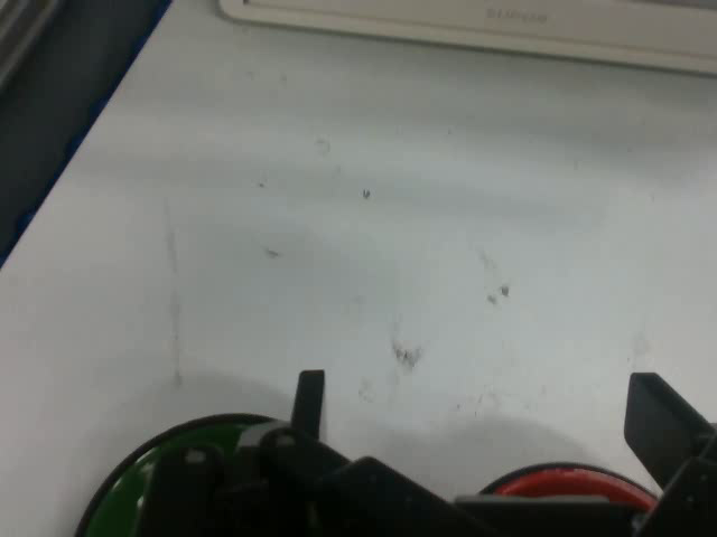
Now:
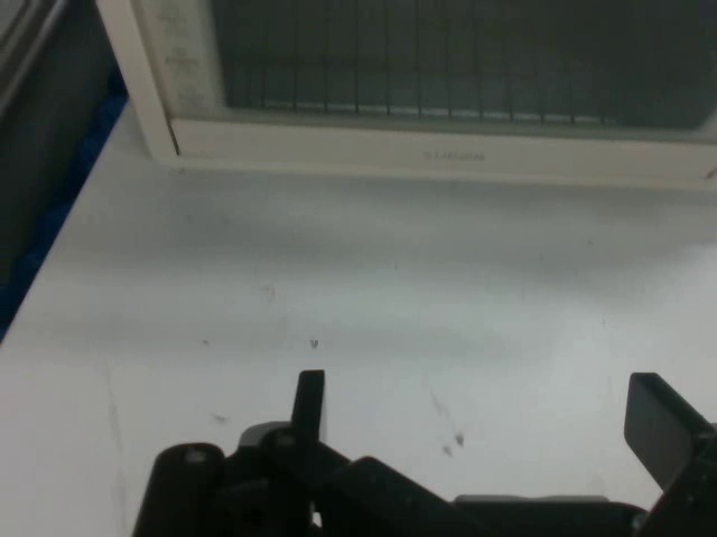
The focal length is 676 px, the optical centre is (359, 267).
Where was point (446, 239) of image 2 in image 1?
[501, 111]
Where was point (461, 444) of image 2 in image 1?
[505, 295]
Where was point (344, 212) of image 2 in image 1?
[401, 79]
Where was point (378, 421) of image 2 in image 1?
[425, 269]
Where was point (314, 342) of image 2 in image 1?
[366, 193]
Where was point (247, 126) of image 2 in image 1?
out of view
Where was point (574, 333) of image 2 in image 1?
[624, 205]
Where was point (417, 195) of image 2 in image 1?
[474, 68]
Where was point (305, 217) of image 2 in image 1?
[362, 81]
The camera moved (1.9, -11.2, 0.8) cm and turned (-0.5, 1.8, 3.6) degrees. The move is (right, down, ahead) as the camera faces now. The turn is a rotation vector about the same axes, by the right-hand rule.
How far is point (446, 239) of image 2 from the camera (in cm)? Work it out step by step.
In image 1: (501, 111)
Lens distortion: small
Without the rotation = (501, 111) rotated by (0.5, -1.8, -3.6) degrees = (469, 98)
Parallax in y = 98 - 239 = -141 px
Pixels from centre = 98 - 267 = -169 px
Depth = (focal length · move down - pixels from centre · move ahead) / parallax = (676 · (-11.2) - (-169) · 0.8) / (-141) = (-7571.2 - (-135.2)) / (-141) = -7436 / (-141) = 52.7 cm
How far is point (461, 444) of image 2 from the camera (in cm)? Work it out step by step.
In image 1: (505, 295)
Lens distortion: small
Without the rotation = (505, 295) rotated by (0.5, -1.8, -3.6) degrees = (484, 280)
Parallax in y = 280 - 444 = -164 px
Pixels from centre = 280 - 267 = 13 px
Depth = (focal length · move down - pixels from centre · move ahead) / parallax = (676 · (-11.2) - 13 · 0.8) / (-164) = (-7571.2 - 10.4) / (-164) = -7581.6 / (-164) = 46.2 cm
